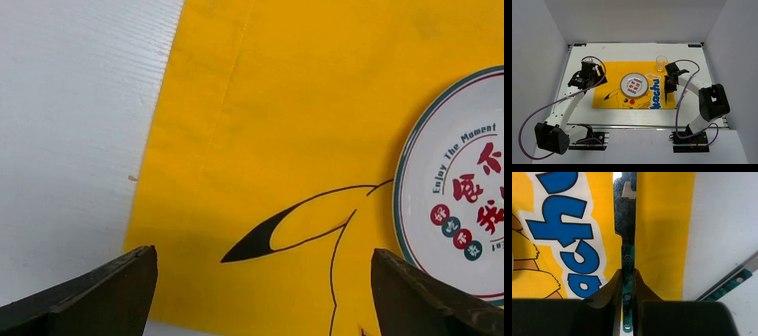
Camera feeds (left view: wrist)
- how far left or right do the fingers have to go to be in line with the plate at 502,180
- Right by 20.0 centimetres
